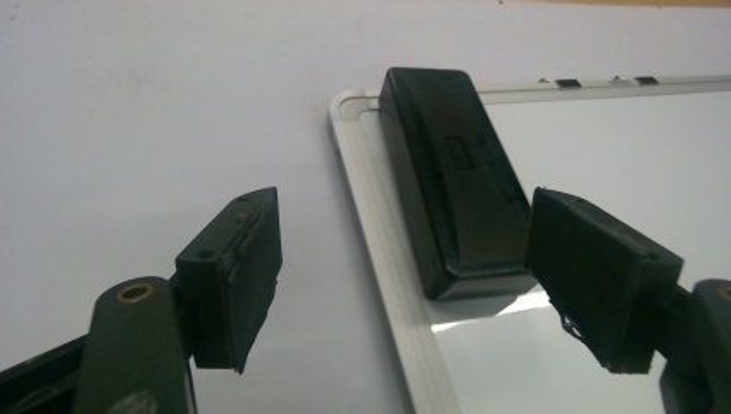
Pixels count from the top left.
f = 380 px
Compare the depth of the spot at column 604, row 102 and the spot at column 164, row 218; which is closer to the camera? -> the spot at column 164, row 218
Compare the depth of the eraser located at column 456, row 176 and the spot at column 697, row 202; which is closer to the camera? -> the eraser located at column 456, row 176
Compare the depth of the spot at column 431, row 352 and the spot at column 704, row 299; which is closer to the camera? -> the spot at column 704, row 299
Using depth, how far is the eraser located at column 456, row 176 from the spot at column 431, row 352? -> roughly 76 millimeters
